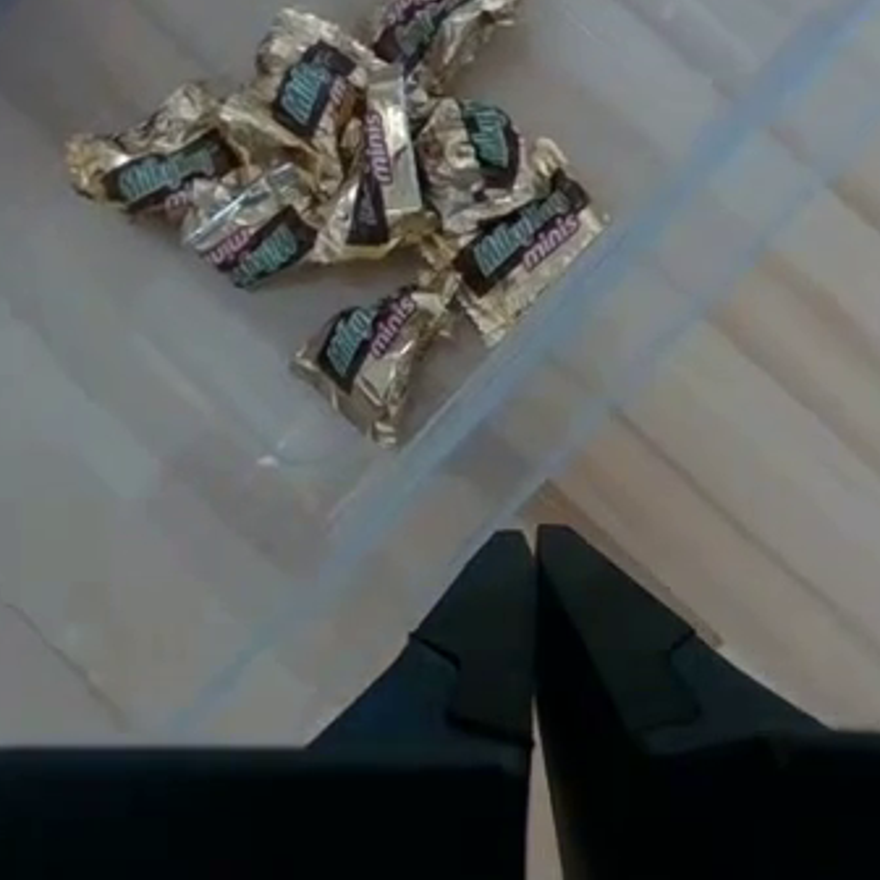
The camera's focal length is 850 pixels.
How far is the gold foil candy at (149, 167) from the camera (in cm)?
26.2
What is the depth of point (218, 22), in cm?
25.6
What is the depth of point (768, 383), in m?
0.239
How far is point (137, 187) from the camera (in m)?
0.255
